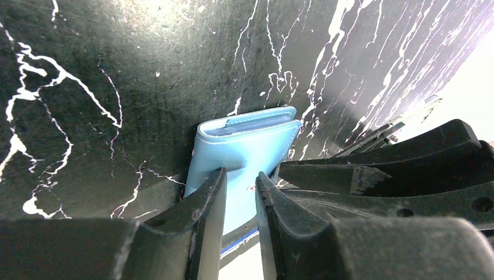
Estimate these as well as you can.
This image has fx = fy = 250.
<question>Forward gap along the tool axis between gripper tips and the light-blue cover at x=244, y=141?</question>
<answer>Around 0.7 cm to go.</answer>
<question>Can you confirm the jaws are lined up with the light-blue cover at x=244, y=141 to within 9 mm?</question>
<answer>no</answer>
